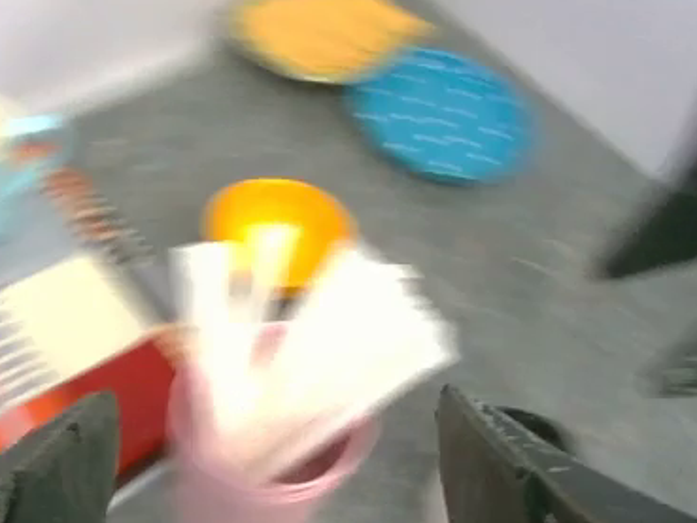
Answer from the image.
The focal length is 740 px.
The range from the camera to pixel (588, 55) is 90.5cm.
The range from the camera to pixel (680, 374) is 31.0cm.
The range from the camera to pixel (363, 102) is 79.3cm.
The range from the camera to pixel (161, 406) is 54.4cm.
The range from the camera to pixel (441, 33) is 92.9cm.
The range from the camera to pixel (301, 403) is 43.7cm.
